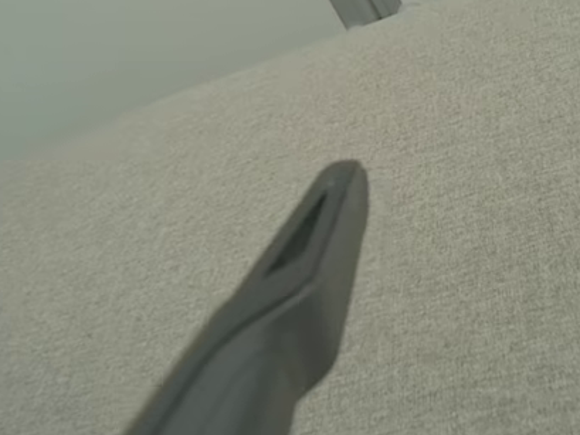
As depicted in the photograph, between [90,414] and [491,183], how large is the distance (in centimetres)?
17.5

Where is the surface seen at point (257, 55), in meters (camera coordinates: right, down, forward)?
(-0.036, -0.186, 0.830)

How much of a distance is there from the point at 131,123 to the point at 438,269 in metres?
0.32

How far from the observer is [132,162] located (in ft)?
1.50

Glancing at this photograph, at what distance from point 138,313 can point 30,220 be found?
16.5cm

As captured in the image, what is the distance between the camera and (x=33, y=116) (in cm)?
95.4

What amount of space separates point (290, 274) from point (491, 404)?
139 mm

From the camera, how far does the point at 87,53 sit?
87.3 cm

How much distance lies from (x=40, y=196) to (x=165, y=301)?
195 mm

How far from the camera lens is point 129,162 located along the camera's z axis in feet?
1.50

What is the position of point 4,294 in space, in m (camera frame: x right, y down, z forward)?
(-0.138, 0.036, 0.408)

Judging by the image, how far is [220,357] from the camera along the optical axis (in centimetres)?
8.1

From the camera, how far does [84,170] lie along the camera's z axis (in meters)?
0.49

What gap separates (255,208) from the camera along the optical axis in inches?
13.32

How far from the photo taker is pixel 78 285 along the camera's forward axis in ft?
1.23

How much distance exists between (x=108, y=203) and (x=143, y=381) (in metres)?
0.15

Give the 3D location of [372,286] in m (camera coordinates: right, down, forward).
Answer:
(0.031, 0.026, 0.263)

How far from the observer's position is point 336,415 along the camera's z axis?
23.5 cm
